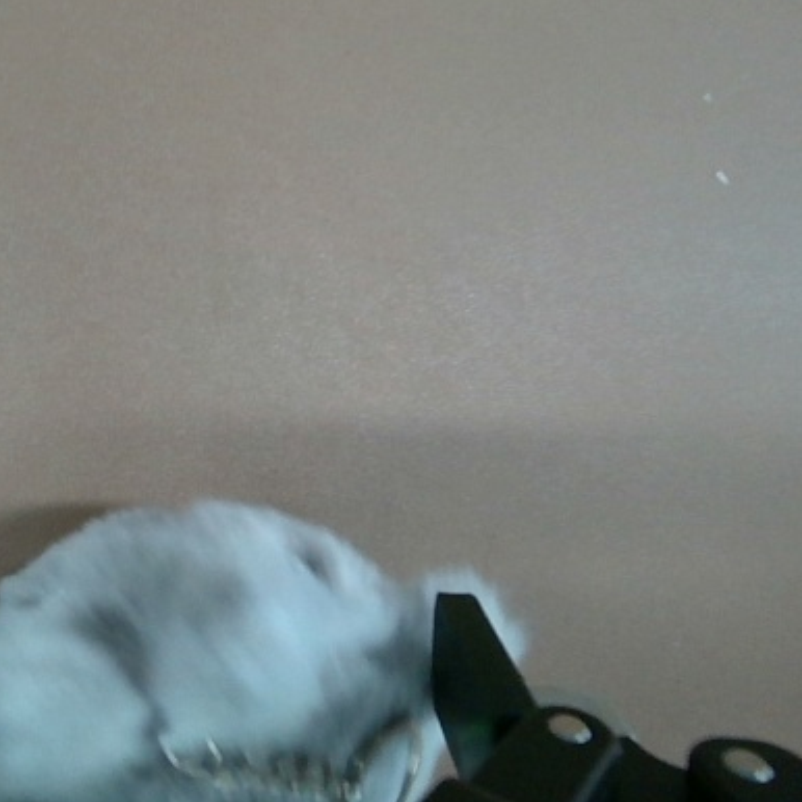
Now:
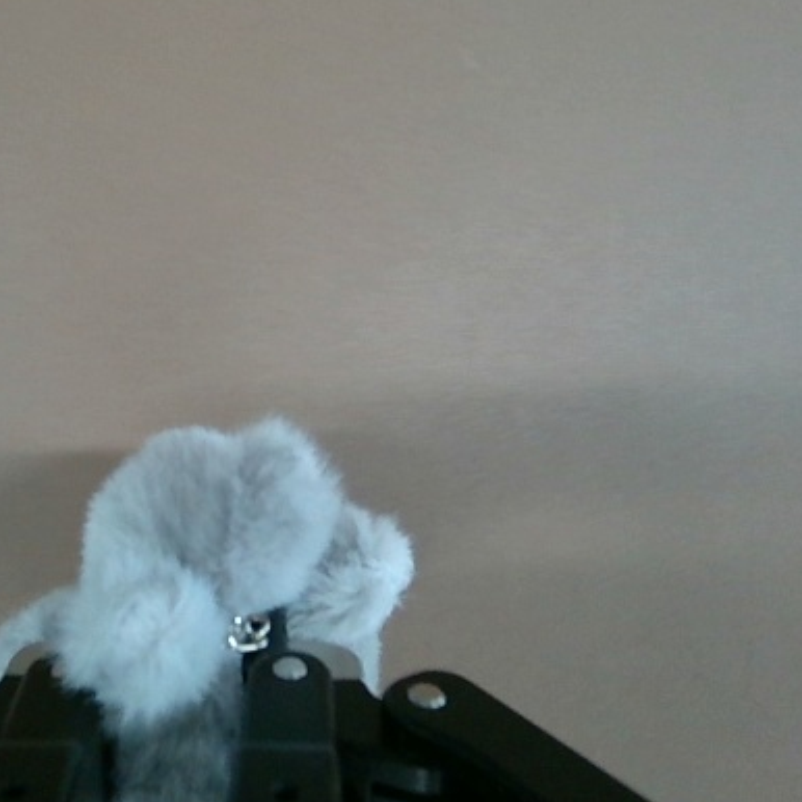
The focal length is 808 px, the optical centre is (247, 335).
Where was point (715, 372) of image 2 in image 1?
[480, 248]
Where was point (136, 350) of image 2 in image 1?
out of view
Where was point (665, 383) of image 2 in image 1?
[426, 252]
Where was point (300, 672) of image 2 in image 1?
on the gripper
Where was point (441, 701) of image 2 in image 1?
on the gripper
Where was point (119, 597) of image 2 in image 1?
moved
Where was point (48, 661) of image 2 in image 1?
on the gripper
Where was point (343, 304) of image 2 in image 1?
[71, 116]
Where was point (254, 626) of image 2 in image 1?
moved
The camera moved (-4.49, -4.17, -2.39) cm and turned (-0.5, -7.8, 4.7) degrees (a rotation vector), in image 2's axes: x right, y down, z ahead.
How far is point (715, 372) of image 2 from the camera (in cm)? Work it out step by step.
In image 1: (480, 248)
Lens distortion: small
With the camera's turn undone = (480, 248) rotated by (0.5, 7.8, -4.7) degrees = (596, 212)
Shift in y = 212 - 372 = -160 px
Pixels from centre = 212 - 335 = -123 px
Depth = (focal length * move down - pixels from centre * move ahead) / shift = (808 * (-4.17) - (-123) * (-2.39)) / (-160) = (-3369.36 - 293.97) / (-160) = -3663.33 / (-160) = 22.9 cm
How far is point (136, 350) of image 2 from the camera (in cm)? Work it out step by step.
In image 1: out of view, so can't triangulate
Depth ≈ 20.7 cm
